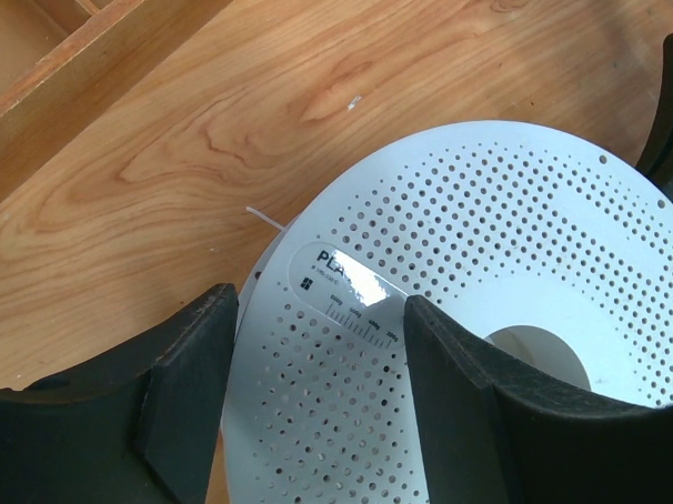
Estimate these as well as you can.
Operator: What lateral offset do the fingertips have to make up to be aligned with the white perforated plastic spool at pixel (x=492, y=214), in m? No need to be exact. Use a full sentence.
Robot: Seen from the wrist camera, the white perforated plastic spool at pixel (x=492, y=214) is offset from the fingertips by 0.06 m right.
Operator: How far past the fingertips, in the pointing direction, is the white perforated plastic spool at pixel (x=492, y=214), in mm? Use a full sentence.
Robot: For the fingertips to be even with the white perforated plastic spool at pixel (x=492, y=214), the arm must advance 32 mm.
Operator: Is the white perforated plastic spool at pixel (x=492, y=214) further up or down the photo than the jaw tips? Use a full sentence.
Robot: In the photo, the white perforated plastic spool at pixel (x=492, y=214) appears further up.
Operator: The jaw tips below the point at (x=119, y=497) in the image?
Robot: No.
